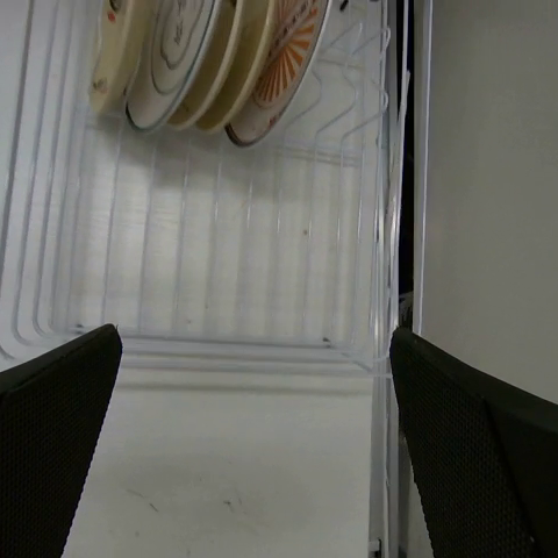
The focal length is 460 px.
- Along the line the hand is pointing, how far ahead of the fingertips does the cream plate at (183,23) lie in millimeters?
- Looks like 289 millimeters.
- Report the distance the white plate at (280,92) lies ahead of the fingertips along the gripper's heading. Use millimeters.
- 257 millimeters ahead.
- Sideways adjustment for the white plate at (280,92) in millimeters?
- 9 millimeters to the right, more or less.
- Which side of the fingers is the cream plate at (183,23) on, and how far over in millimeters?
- From here, 65 millimeters to the left.
